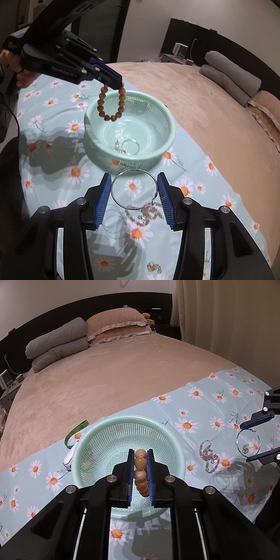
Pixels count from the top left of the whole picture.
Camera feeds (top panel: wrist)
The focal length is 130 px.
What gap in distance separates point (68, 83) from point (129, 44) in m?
1.62

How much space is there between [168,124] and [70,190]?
0.27 meters

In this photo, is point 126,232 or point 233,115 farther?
point 233,115

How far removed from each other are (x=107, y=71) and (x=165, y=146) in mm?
178

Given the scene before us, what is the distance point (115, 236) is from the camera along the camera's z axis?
197 mm

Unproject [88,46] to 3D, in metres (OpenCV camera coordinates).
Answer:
(-0.080, -0.151, 0.161)

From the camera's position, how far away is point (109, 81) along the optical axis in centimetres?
16.6

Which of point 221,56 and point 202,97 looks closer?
point 202,97

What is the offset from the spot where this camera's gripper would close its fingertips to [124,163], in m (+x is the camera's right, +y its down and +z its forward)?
(-0.029, 0.015, 0.180)

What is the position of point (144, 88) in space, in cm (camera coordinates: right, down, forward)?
(2.4, -22.9, 56.1)

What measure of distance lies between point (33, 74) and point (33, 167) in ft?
0.75

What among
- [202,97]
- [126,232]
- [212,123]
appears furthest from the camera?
[202,97]

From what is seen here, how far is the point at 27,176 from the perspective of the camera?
0.748 feet

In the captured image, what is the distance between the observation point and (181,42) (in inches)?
61.54

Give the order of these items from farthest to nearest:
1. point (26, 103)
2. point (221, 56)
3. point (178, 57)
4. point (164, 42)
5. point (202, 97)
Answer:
1. point (164, 42)
2. point (178, 57)
3. point (221, 56)
4. point (202, 97)
5. point (26, 103)

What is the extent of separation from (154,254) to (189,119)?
17.60 inches

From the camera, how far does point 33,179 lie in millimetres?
228

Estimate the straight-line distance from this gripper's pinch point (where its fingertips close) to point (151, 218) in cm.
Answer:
16.9

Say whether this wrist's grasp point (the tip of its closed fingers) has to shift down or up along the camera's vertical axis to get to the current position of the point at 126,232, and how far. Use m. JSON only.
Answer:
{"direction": "down", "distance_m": 0.137}

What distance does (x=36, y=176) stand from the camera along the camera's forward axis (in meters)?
0.23

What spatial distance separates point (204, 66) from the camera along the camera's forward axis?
3.670 ft

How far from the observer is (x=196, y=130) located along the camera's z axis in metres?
0.45

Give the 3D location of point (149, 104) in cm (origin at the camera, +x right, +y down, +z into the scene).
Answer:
(2.7, -9.8, 36.0)

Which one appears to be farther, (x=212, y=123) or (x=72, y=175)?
(x=212, y=123)

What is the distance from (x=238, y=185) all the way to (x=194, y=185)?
20.2cm

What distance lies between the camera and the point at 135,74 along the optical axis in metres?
0.65

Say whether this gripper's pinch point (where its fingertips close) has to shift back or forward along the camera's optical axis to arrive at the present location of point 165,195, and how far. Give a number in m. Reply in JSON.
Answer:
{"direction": "back", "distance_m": 0.037}
